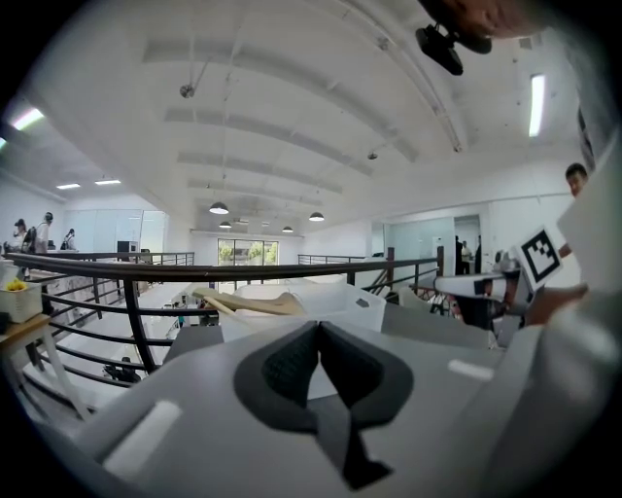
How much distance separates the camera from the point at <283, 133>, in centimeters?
Its depth is about 292.7 cm.

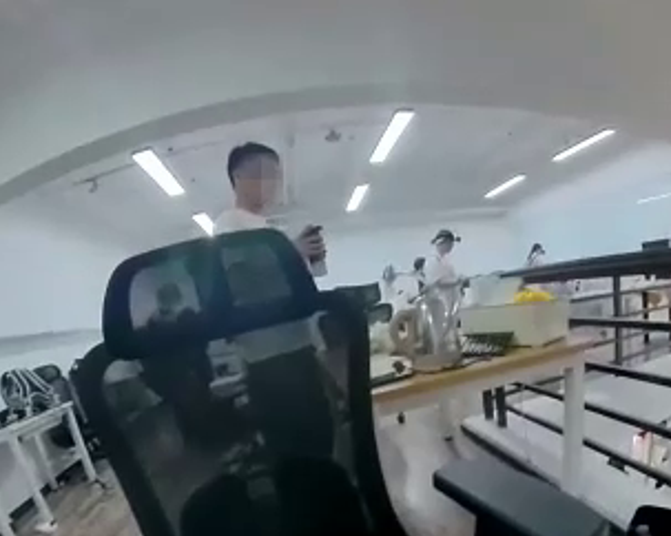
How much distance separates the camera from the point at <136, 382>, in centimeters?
Its depth is about 50.8 cm.

